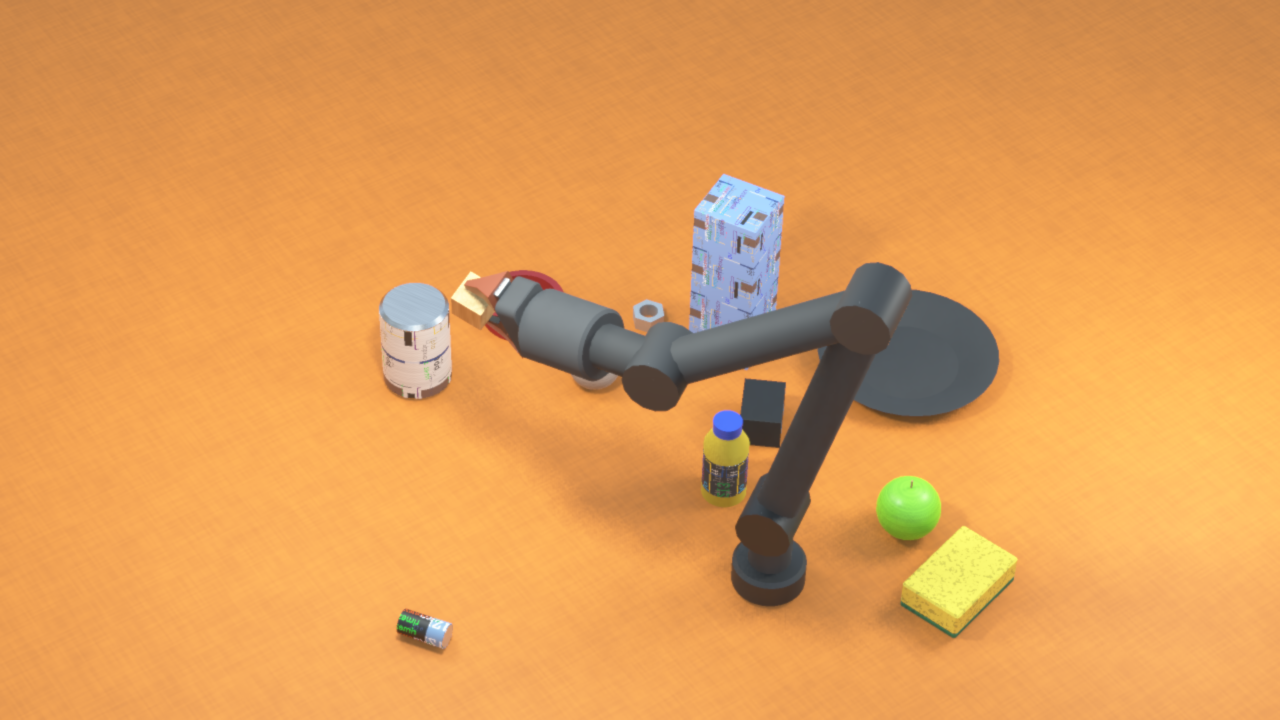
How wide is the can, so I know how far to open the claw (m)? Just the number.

0.07

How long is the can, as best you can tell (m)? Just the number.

0.12

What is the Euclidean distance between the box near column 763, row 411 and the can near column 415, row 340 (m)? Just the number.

0.37

